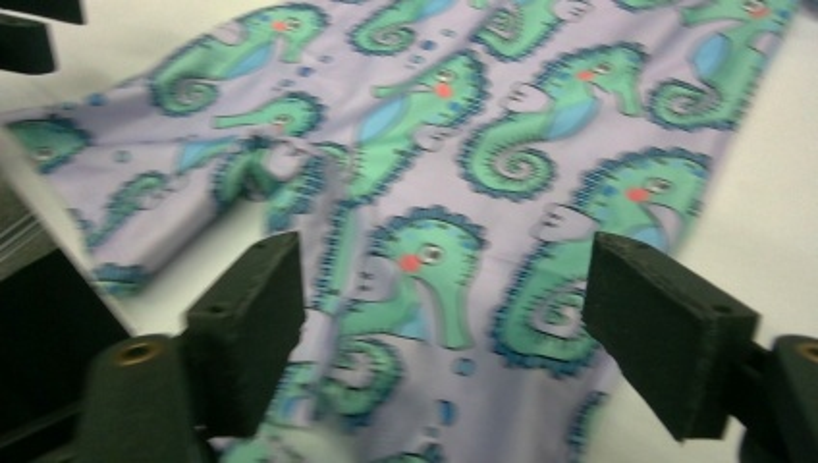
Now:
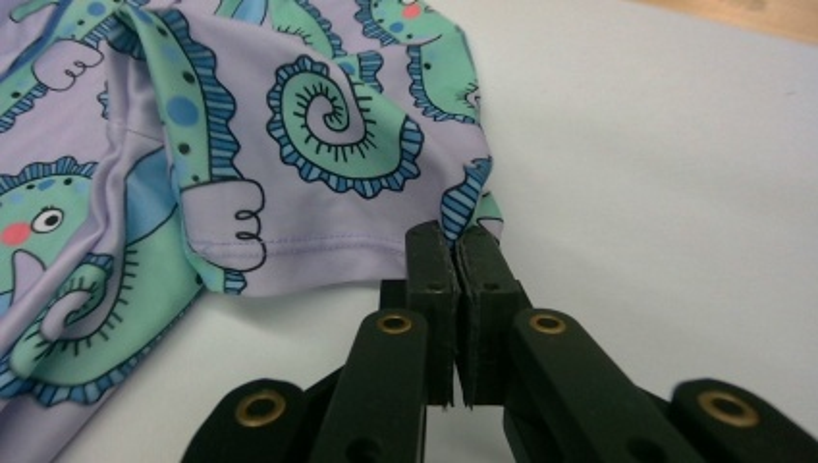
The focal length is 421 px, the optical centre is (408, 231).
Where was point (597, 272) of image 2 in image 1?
out of view
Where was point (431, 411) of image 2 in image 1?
out of view
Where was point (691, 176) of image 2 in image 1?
out of view
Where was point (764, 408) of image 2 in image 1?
on the gripper
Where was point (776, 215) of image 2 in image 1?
out of view
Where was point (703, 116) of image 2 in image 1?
out of view
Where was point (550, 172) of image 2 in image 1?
out of view
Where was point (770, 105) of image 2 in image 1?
out of view
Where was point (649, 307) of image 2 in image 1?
out of view
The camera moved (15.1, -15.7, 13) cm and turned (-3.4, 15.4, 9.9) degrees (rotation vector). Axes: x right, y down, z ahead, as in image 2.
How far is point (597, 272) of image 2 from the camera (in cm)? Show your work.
Match in image 1: out of view, so can't triangulate
Depth by eye: about 12.6 cm
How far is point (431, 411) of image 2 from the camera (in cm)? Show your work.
Match in image 1: out of view, so can't triangulate
Depth by eye: about 10.6 cm
